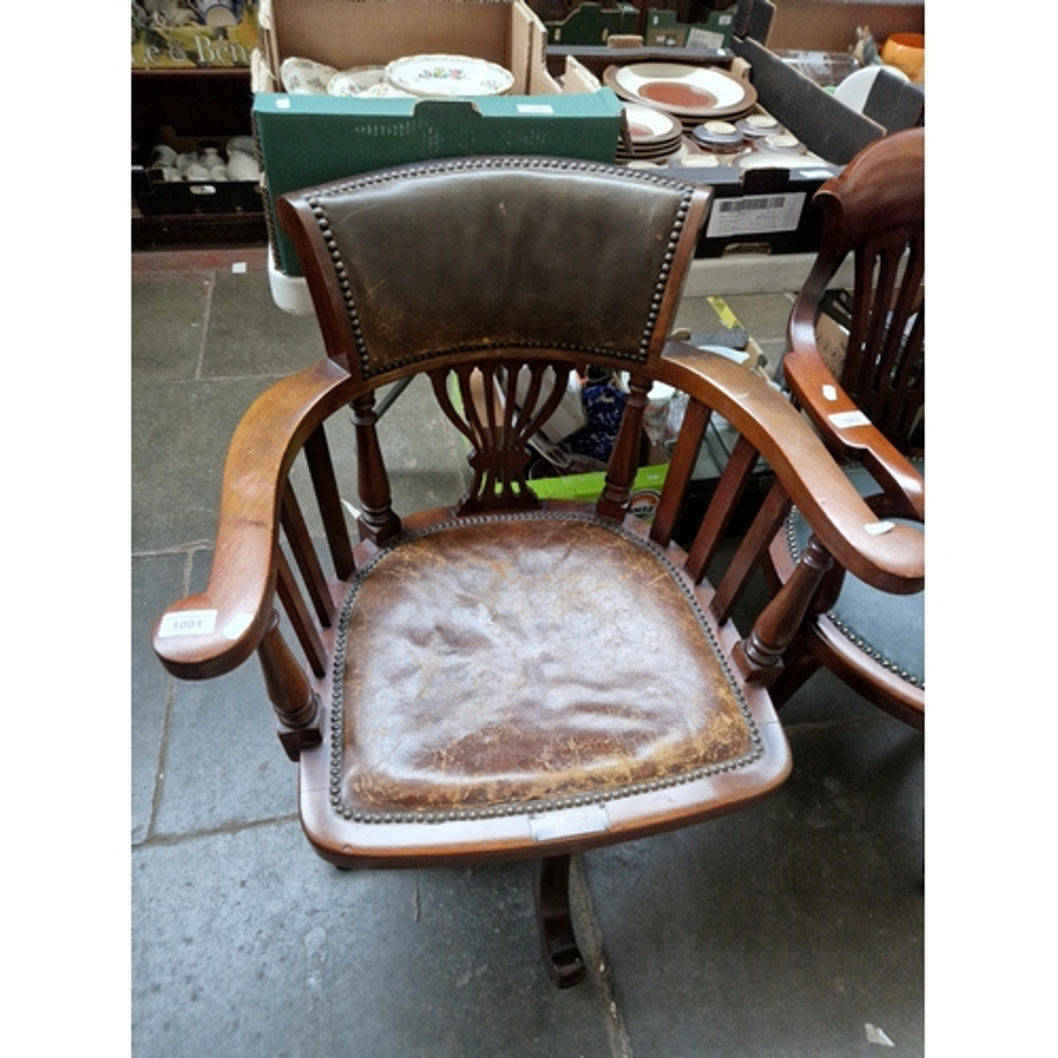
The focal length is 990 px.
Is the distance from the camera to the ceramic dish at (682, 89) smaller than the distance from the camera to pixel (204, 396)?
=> Yes.
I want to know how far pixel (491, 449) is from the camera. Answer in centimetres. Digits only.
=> 124.7
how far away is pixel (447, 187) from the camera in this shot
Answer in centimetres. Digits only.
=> 107.6
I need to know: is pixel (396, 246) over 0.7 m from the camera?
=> Yes.
